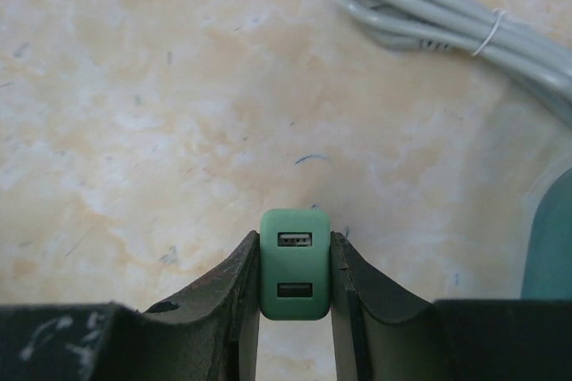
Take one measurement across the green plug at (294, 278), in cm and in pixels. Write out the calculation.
Real span ≈ 3.9 cm
Opposite edges: (294, 209), (294, 319)
Apparent span = 319 - 209 = 110 px
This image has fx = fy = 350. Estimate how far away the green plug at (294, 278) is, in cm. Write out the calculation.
Depth = focal length * real span / apparent span = 350 * 3.9 / 110 = 12.4 cm
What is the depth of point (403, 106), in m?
0.204
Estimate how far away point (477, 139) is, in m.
0.203
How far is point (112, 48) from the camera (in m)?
0.208
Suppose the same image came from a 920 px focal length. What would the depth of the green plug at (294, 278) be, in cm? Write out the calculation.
Depth = focal length * real span / apparent span = 920 * 3.9 / 110 = 32.6 cm
